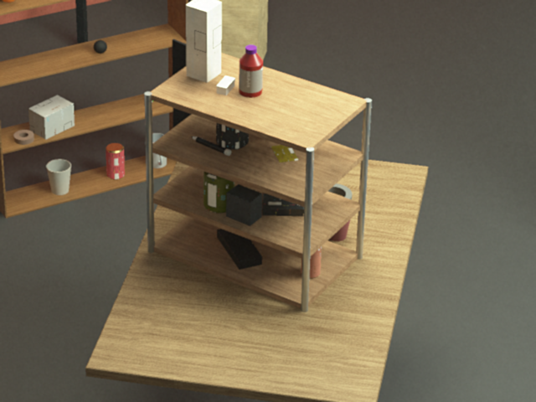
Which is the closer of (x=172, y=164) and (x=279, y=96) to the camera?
(x=279, y=96)

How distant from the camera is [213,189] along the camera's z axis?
194.29 inches

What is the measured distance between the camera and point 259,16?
7.249 metres

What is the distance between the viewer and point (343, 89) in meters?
7.292

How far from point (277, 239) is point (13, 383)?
125.5 centimetres

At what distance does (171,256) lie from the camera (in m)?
5.109

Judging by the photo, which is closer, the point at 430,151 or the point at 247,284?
the point at 247,284

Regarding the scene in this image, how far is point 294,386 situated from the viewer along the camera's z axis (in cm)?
464.9

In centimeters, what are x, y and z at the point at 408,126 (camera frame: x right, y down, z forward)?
(54.4, -29.1, 706.1)

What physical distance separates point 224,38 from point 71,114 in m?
1.066

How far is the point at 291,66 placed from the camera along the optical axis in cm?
743.9

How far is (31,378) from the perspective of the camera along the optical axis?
5725 mm

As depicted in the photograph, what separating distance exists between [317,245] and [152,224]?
0.508 m

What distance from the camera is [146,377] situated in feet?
15.340

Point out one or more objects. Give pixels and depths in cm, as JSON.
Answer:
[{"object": "bottle", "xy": [250, 73], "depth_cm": 481.1}, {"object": "box", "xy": [280, 207], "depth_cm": 496.7}]

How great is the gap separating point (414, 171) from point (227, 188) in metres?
0.806

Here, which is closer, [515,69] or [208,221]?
[208,221]

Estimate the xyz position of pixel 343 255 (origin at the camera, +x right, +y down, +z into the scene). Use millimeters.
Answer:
(213, 154, 5109)
